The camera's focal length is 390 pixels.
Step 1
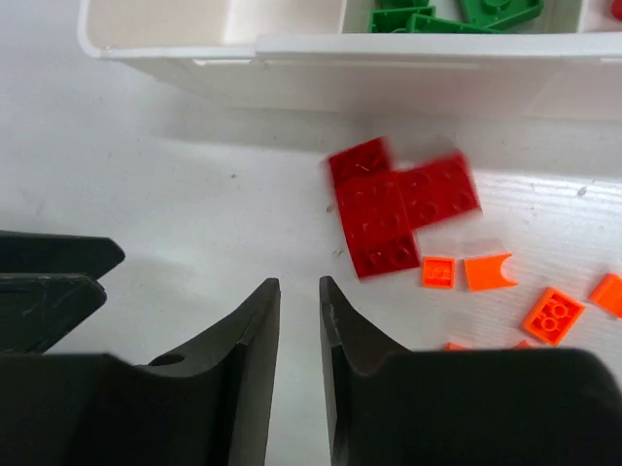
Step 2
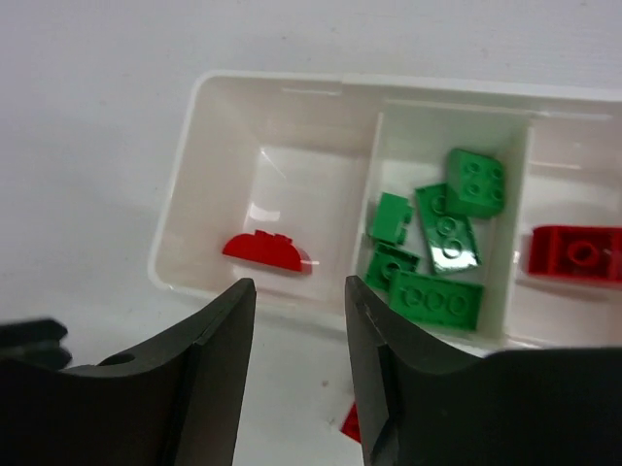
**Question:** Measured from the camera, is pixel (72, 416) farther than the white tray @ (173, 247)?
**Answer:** No.

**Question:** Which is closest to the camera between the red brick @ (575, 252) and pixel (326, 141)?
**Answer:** The red brick @ (575, 252).

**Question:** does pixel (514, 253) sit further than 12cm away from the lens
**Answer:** Yes.

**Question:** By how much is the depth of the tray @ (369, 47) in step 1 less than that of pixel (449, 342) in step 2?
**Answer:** 10.7cm.

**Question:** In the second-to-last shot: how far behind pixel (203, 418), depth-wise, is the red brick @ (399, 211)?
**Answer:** 12.7cm.

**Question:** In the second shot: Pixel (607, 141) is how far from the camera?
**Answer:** 21.4cm.

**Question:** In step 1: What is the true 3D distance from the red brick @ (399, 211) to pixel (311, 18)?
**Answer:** 13.9cm.

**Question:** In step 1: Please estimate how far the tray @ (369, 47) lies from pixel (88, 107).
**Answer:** 26.2cm.

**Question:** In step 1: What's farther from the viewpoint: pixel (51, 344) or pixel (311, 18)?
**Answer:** Pixel (311, 18).

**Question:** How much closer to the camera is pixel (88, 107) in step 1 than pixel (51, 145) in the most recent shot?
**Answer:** 8.4cm.

